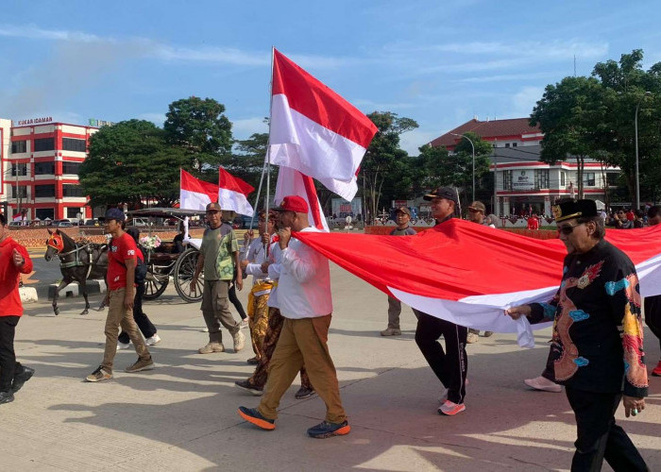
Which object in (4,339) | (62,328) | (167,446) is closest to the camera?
(167,446)

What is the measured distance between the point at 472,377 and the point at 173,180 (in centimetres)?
5041

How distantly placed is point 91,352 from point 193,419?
11.5ft

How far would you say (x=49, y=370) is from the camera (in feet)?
23.4

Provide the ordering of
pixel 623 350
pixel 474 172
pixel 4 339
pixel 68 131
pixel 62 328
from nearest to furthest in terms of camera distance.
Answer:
pixel 623 350, pixel 4 339, pixel 62 328, pixel 474 172, pixel 68 131

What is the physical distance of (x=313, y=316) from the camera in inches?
185

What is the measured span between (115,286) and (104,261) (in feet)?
20.2

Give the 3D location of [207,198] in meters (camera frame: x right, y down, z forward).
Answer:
(-3.06, -0.93, 15.34)

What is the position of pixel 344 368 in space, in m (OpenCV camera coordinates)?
(0.15, 1.46, 6.82)

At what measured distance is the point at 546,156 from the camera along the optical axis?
4562 cm

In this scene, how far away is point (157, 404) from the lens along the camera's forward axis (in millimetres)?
5668

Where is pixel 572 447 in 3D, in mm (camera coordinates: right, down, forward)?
(1702, 1489, 4344)

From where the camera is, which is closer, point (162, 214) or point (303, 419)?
point (303, 419)

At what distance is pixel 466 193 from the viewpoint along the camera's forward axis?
6531 cm

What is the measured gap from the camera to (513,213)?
2857 inches

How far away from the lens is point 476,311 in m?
4.64

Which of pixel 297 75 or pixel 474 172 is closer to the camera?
pixel 297 75

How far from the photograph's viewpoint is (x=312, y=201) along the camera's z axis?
6516mm

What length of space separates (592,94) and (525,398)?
125 feet

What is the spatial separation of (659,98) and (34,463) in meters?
37.9

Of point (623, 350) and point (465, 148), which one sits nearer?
point (623, 350)

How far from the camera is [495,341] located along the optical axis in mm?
8125

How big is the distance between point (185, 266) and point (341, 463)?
30.8ft
